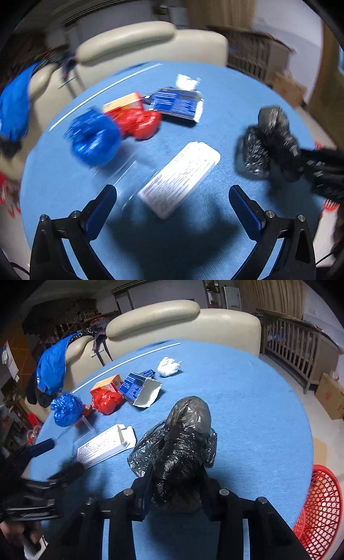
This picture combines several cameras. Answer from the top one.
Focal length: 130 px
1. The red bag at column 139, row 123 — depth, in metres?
0.201 metres
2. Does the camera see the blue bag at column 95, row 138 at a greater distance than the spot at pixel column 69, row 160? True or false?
false
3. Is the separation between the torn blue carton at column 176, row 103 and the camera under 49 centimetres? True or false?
true
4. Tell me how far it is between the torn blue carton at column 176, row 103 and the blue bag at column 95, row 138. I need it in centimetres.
14.0 centimetres
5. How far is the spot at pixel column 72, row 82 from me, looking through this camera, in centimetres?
48.1 centimetres
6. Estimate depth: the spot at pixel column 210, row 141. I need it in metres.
0.204 metres
